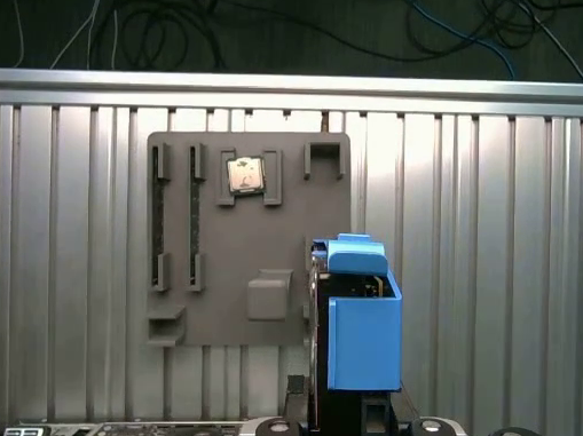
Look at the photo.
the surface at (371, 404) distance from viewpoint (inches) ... 4.6
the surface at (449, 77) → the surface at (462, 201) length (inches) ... 38.6
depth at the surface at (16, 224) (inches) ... 19.1
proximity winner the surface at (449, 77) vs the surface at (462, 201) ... surface at (462, 201)
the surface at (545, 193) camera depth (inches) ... 18.4
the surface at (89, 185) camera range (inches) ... 19.0
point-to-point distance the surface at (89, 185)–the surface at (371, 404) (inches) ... 17.3
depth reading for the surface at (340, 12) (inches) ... 52.2
